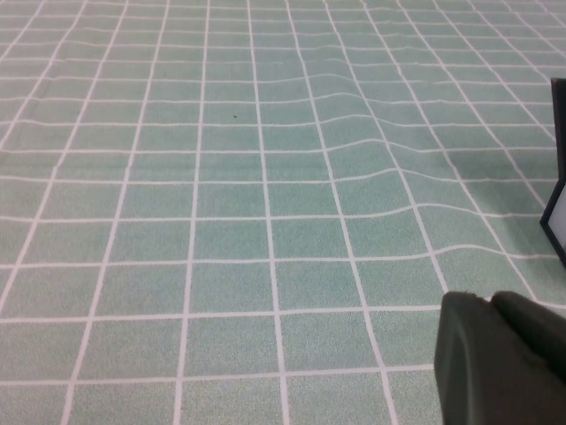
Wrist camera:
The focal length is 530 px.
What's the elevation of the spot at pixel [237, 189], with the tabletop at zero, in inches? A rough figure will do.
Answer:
about 0 inches
